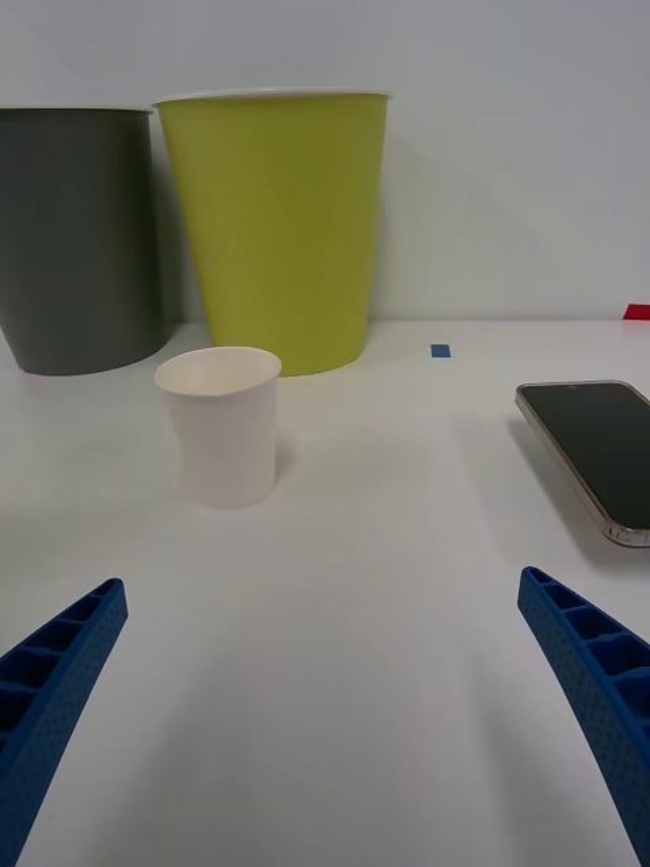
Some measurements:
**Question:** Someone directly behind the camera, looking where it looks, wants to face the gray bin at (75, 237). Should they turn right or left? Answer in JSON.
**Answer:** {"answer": "left"}

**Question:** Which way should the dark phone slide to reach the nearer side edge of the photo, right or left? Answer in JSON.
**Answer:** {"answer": "right"}

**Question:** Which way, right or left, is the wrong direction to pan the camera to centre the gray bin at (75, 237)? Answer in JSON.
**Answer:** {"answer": "right"}

